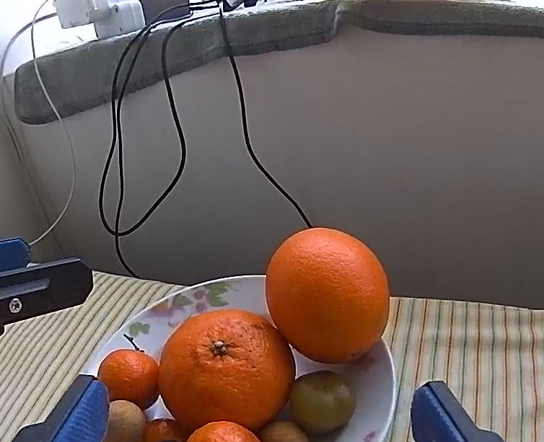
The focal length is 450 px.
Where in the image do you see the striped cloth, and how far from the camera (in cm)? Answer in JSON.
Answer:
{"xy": [505, 373], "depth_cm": 23.1}

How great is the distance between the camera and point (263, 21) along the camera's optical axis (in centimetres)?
37.3

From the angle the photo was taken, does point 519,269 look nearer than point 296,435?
No

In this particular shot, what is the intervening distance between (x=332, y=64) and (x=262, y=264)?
243 millimetres

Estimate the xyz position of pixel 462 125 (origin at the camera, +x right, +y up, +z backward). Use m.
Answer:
(0.168, 0.088, -0.364)

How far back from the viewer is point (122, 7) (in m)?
0.442

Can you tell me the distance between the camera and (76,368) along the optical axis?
29.0 cm

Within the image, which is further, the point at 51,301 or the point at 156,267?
the point at 156,267

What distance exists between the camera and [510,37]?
0.310 m

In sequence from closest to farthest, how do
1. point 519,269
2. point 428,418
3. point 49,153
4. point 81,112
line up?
1. point 428,418
2. point 519,269
3. point 81,112
4. point 49,153

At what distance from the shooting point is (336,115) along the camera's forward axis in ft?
1.302

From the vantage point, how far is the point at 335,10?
34.9 centimetres

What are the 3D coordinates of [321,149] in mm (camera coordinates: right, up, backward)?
(47, 68, -418)

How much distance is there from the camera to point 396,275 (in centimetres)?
46.6

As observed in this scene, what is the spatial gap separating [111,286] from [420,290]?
32.1 cm

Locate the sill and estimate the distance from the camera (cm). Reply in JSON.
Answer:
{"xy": [397, 19], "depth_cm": 33.6}

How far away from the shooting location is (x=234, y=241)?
50.5 centimetres

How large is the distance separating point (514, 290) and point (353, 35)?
30.8 cm

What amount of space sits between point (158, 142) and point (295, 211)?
6.42 inches
